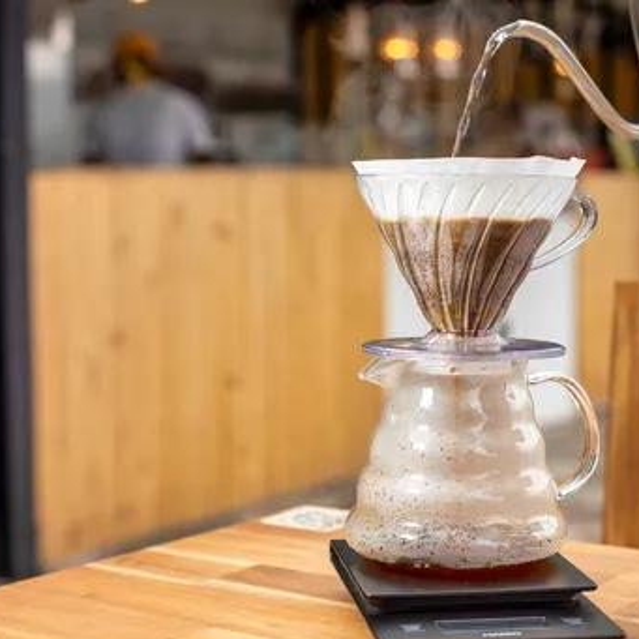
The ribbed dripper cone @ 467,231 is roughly 0.11 m across.
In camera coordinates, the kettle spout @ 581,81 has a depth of 1.28 m.
